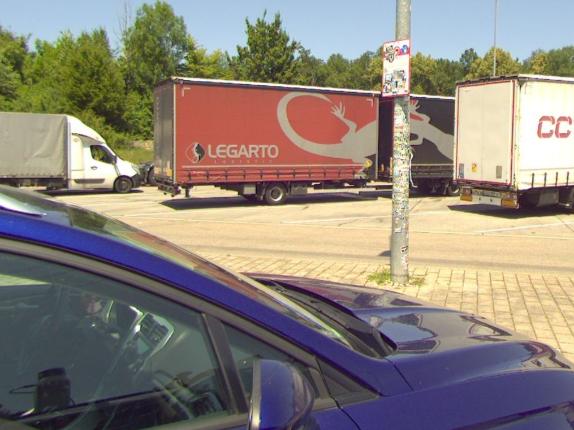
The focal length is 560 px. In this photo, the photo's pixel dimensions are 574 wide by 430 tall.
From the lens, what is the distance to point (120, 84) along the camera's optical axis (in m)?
40.4

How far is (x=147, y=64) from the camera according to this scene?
4071cm

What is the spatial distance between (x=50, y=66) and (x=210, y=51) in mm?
11770

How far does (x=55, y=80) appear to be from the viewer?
3971 cm

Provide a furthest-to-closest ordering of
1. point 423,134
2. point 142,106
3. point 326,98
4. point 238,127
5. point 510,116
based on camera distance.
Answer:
1. point 142,106
2. point 423,134
3. point 326,98
4. point 238,127
5. point 510,116

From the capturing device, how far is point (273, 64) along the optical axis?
146 ft

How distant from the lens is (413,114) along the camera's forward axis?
21523 millimetres

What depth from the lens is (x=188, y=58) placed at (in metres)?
42.1

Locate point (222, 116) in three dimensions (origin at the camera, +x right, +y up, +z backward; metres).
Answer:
(-2.07, 3.10, -18.11)

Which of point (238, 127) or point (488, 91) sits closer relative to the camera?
point (488, 91)

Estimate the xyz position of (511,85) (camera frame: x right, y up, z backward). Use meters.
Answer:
(6.37, 3.52, -15.16)

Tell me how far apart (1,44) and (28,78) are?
3.50 meters

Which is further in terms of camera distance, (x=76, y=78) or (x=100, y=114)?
(x=76, y=78)

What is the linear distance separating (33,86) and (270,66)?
56.4 feet

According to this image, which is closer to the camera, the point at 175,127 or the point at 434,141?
the point at 175,127

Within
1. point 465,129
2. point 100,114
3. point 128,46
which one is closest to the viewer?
point 465,129

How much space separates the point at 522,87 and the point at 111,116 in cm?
3012

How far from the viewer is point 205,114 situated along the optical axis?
1784cm

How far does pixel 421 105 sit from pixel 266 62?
23.8 meters

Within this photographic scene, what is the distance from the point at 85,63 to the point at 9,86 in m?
5.56

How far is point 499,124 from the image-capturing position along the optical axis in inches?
614

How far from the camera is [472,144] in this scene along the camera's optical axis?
54.6 feet

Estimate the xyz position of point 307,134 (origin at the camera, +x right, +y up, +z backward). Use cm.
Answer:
(77, 273, -1957)
